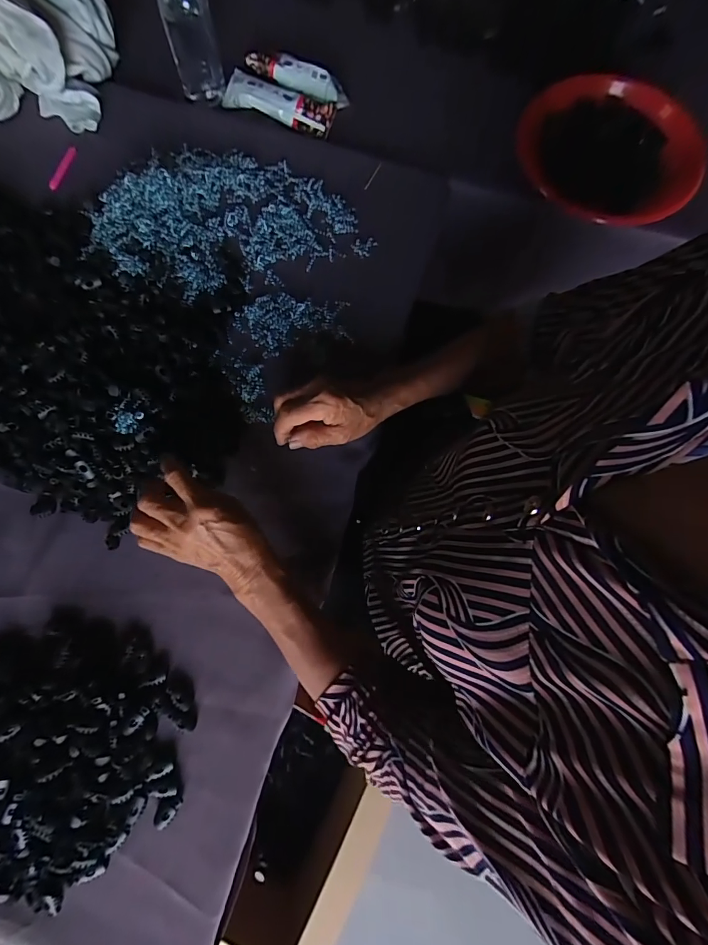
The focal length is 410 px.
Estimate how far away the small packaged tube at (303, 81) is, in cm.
54.5
